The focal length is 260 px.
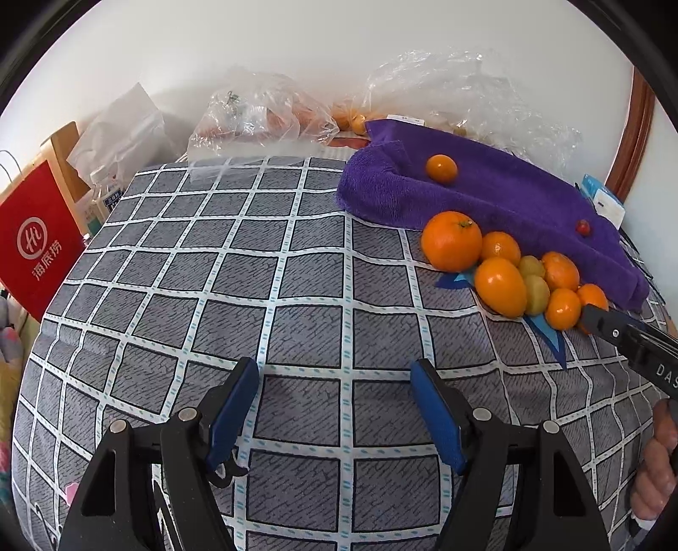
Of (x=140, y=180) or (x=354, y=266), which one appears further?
(x=140, y=180)

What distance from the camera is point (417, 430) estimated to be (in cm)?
10.0

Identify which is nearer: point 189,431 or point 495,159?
point 189,431

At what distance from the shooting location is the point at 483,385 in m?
0.113

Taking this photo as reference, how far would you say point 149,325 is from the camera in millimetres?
125

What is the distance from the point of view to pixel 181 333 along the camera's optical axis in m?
0.126

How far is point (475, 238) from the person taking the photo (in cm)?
14.6

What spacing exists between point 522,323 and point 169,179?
343 millimetres

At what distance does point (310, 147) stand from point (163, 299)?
0.702ft

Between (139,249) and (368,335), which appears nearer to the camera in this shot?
(368,335)

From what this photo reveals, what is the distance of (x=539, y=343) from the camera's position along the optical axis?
130 millimetres

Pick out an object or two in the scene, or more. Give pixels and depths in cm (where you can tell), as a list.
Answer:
- towel (487, 195): 23.9 cm
- red paper bag (34, 246)

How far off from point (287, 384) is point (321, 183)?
18.0 centimetres

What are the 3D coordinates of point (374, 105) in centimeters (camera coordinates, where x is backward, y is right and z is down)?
(-32.3, 6.1, -29.3)

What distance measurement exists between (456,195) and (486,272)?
0.202ft

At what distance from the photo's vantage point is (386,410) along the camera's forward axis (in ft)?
0.352

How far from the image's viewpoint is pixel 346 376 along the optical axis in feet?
0.385

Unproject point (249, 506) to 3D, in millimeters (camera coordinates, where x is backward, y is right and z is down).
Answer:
(-75, -34, 85)
